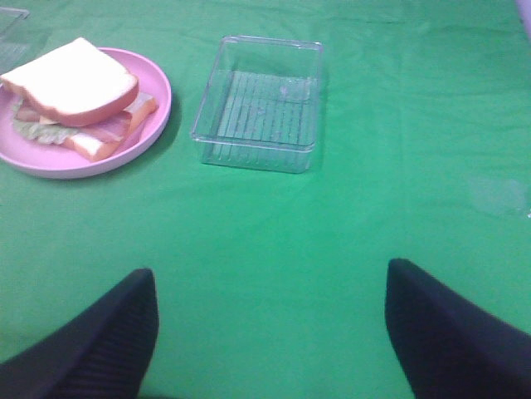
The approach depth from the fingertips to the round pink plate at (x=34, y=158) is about 341 millimeters.
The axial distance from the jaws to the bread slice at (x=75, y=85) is 373 millimeters.
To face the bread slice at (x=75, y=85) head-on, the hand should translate 203 millimeters left and 10 millimeters up.
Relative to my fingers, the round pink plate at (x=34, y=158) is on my left.
